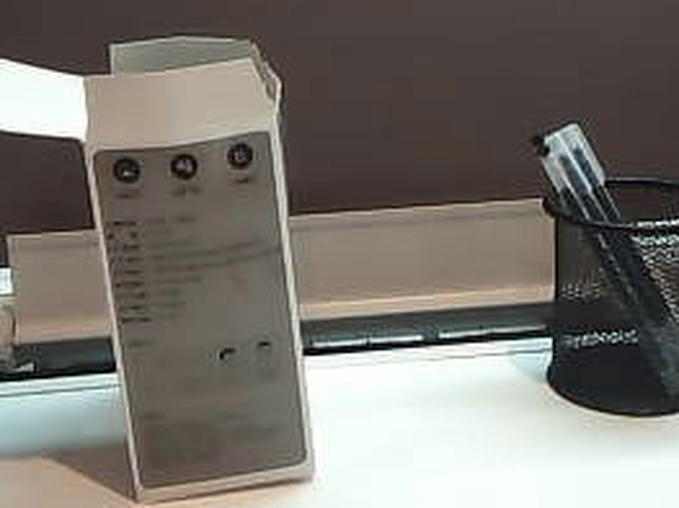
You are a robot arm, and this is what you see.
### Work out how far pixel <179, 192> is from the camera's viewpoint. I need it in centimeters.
47.6

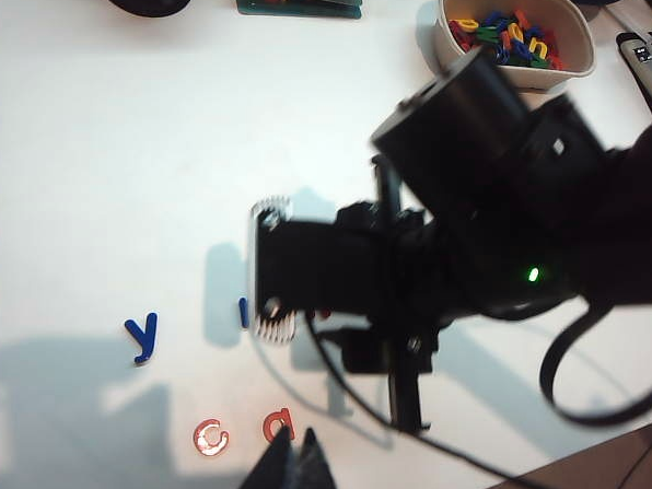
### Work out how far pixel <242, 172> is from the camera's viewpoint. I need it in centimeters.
43.7

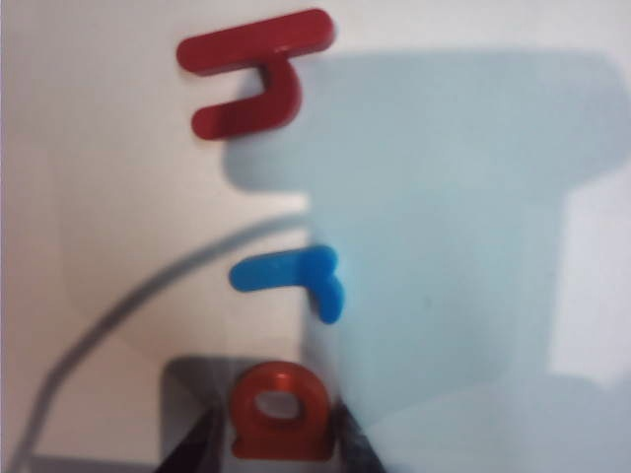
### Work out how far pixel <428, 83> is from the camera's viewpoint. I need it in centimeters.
8.5

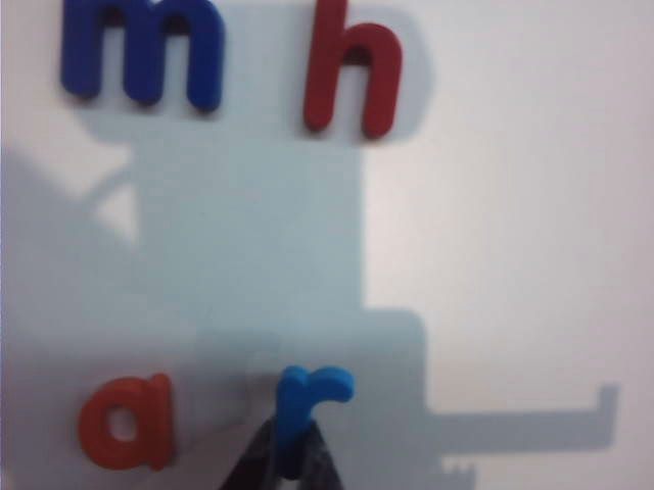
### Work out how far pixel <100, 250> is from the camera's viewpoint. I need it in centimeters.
11.2

